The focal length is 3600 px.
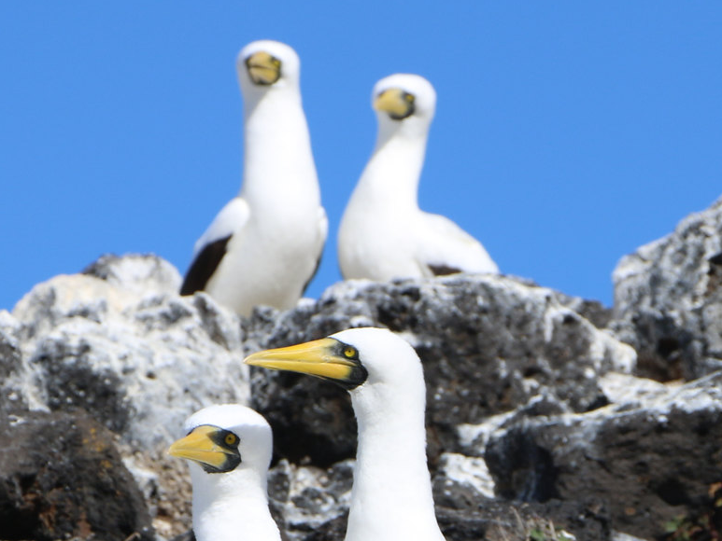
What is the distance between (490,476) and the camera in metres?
21.2

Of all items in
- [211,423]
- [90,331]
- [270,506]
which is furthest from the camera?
[90,331]

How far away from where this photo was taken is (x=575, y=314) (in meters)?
24.0

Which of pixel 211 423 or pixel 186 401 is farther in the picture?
pixel 186 401

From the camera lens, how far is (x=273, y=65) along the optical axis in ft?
98.0

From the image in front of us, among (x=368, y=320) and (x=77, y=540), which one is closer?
(x=77, y=540)

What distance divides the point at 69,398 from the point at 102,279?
37.0ft

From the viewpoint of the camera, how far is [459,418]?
900 inches

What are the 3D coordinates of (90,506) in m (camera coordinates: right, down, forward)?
(-1.37, 1.20, 18.26)

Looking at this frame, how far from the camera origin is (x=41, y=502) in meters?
18.1

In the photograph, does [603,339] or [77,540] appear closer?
[77,540]

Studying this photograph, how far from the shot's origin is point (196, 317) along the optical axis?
25396 millimetres

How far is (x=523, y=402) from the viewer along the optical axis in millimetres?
23024

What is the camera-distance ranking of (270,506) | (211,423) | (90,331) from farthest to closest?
1. (90,331)
2. (270,506)
3. (211,423)

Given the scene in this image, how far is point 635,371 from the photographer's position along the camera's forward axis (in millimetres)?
26180

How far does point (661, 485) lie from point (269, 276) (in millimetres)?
10927

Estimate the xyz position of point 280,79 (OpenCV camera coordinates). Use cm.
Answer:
(-67, -159, 2998)

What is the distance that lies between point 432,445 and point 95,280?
11236 mm

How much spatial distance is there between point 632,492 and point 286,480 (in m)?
3.08

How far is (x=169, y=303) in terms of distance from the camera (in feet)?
83.5

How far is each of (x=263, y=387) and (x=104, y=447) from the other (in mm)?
4078

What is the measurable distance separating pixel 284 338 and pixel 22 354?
1683 mm

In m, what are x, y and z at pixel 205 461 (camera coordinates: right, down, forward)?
(-0.65, 0.80, 15.02)
